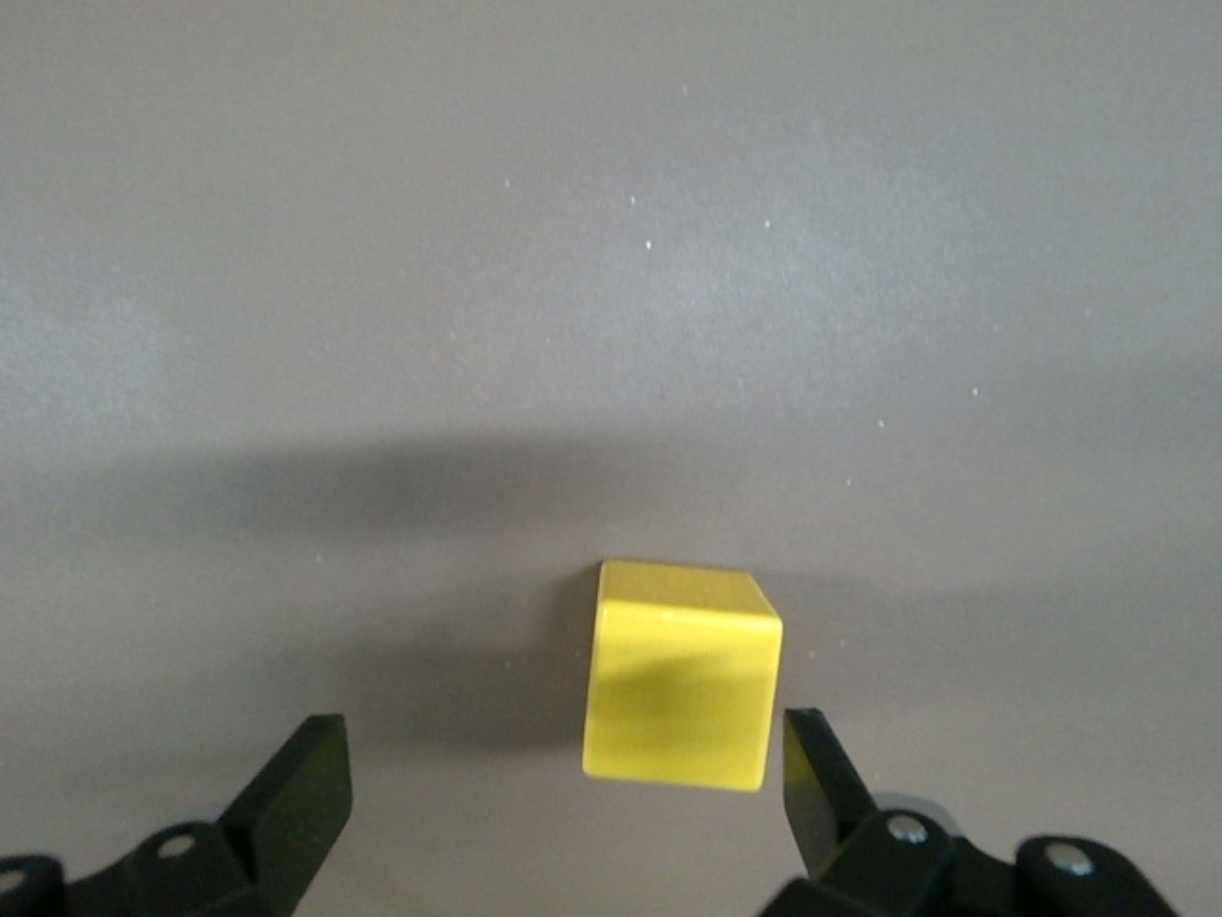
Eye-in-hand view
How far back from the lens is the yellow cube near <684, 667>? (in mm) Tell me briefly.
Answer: Looking through the camera, the yellow cube near <684, 667> is about 192 mm away.
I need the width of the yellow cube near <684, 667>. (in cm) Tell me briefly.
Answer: The yellow cube near <684, 667> measures 4.7 cm across.
